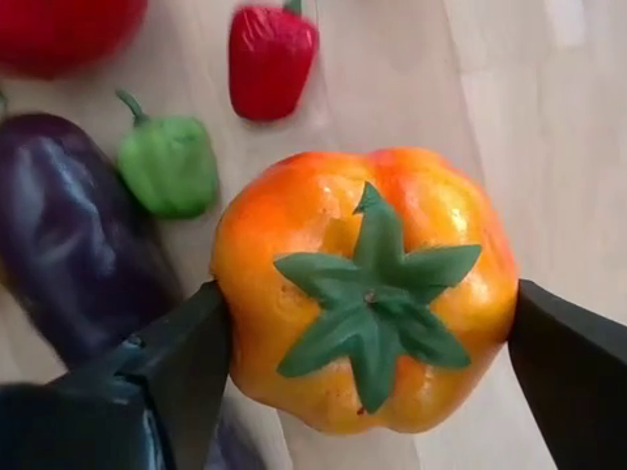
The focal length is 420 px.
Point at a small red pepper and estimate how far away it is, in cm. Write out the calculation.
Position in the image: (271, 55)
Opposite edges: (229, 61), (314, 61)
Apparent span = 314 - 229 = 85 px
True span ≈ 2.7 cm
Distance = focal length × true span / apparent span = 420 × 2.7 / 85 = 13.3 cm
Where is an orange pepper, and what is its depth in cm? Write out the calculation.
Position in the image: (363, 307)
Opposite edges: (224, 293), (517, 287)
Apparent span = √((517 - 224)² + (293 - 287)²) = 293 px
True span ≈ 6.6 cm
Distance = focal length × true span / apparent span = 420 × 6.6 / 293 = 9.5 cm
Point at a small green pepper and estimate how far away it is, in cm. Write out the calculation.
Position in the image: (169, 165)
Opposite edges: (166, 218), (168, 116)
Apparent span = √((168 - 166)² + (218 - 116)²) = 102 px
True span ≈ 3.3 cm
Distance = focal length × true span / apparent span = 420 × 3.3 / 102 = 13.6 cm
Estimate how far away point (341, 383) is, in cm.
9.1
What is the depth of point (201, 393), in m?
0.082
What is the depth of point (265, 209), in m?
0.094
